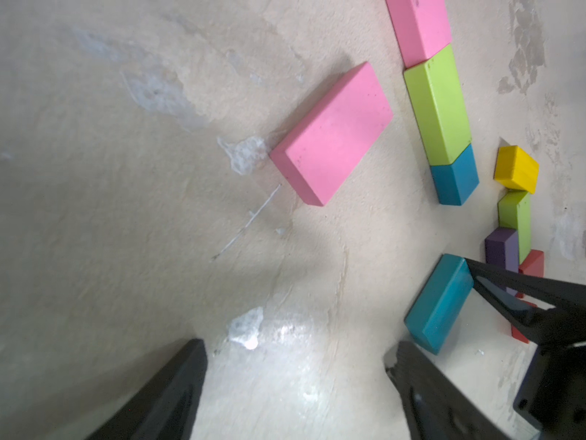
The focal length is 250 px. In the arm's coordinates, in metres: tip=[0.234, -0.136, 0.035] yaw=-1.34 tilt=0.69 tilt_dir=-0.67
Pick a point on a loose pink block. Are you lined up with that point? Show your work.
Loose pink block: at (332, 132)
Where the gripper would land if lowered straight down: (280, 330)
Gap right in the image ~ 0.015 m
Gap up in the image ~ 0.081 m
Image right, in the arm's axes = (cos(yaw), sin(yaw)) = (cos(-1.34), sin(-1.34)) = (0.229, -0.973)
Image up, in the arm's axes = (-sin(yaw), cos(yaw)) = (0.973, 0.229)
Move = gap right * image right + gap up * image up = 0.015 * (0.229, -0.973) + 0.081 * (0.973, 0.229) = (0.082, 0.004) m
New position = tip + move = (0.234, -0.136) + (0.082, 0.004) = (0.316, -0.132) m
Distance to move = sqrt(0.082**2 + 0.004**2) = 0.082 m
Lined up (within 0.02 m)? 0.082 >= 0.02, so no
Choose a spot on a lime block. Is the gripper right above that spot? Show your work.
Lime block: at (438, 107)
Where the gripper would land if lowered straight down: (280, 330)
Gap right in the image ~ 0.091 m
Gap up in the image ~ 0.104 m
Image right, in the arm's axes = (cos(yaw), sin(yaw)) = (cos(-1.34), sin(-1.34)) = (0.229, -0.973)
Image up, in the arm's axes = (-sin(yaw), cos(yaw)) = (0.973, 0.229)
Move = gap right * image right + gap up * image up = 0.091 * (0.229, -0.973) + 0.104 * (0.973, 0.229) = (0.122, -0.065) m
New position = tip + move = (0.234, -0.136) + (0.122, -0.065) = (0.356, -0.201) m
Distance to move = sqrt(0.122**2 + (-0.065)**2) = 0.138 m
Lined up (within 0.02 m)? 0.138 >= 0.02, so no
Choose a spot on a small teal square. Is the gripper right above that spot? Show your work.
Small teal square: at (455, 175)
Where the gripper would land if lowered straight down: (280, 330)
Gap right in the image ~ 0.114 m
Gap up in the image ~ 0.070 m
Image right, in the arm's axes = (cos(yaw), sin(yaw)) = (cos(-1.34), sin(-1.34)) = (0.229, -0.973)
Image up, in the arm's axes = (-sin(yaw), cos(yaw)) = (0.973, 0.229)
Move = gap right * image right + gap up * image up = 0.114 * (0.229, -0.973) + 0.070 * (0.973, 0.229) = (0.094, -0.095) m
New position = tip + move = (0.234, -0.136) + (0.094, -0.095) = (0.328, -0.231) m
Distance to move = sqrt(0.094**2 + (-0.095)**2) = 0.134 m
Lined up (within 0.02 m)? 0.134 >= 0.02, so no
